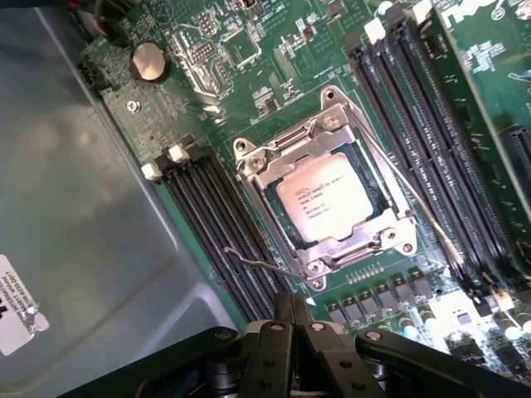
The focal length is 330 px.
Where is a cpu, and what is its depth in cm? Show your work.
Position in the image: (326, 197)
Opposite edges: (304, 164), (347, 237)
Apparent size = √((347 − 304)² + (237 − 164)²) = 85 px
True size ≈ 4.7 cm
Distance = focal length × true size ÷ apparent size = 330 × 4.7 ÷ 85 = 18.2 cm
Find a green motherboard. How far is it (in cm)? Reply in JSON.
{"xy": [274, 49], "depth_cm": 17.2}
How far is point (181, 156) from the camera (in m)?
0.18
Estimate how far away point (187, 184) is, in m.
0.20
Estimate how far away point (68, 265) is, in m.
0.13
